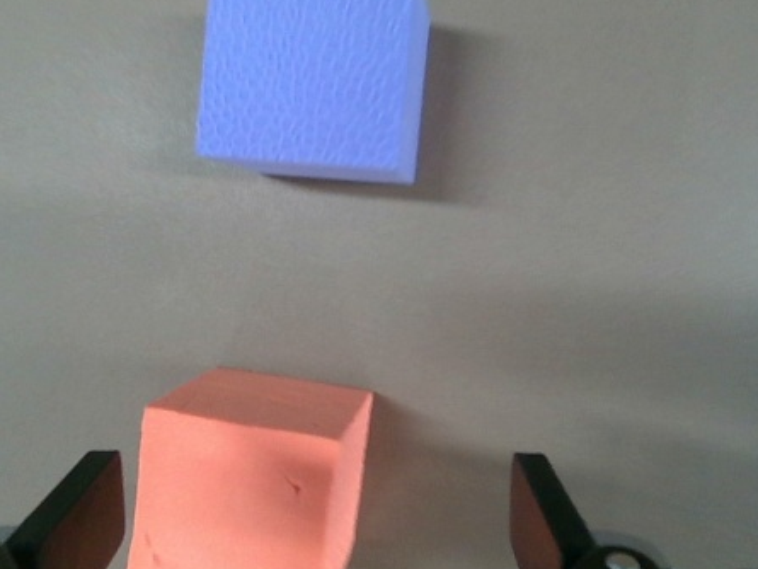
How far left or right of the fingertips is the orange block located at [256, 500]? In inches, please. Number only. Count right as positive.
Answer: -0.7
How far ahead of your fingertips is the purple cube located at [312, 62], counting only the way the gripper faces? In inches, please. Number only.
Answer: 1.3
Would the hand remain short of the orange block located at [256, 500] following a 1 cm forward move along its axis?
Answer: Yep.
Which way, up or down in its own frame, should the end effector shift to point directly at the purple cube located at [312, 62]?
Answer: up
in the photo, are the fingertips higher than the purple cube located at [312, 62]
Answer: Nope.
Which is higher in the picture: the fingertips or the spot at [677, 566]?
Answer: The fingertips.
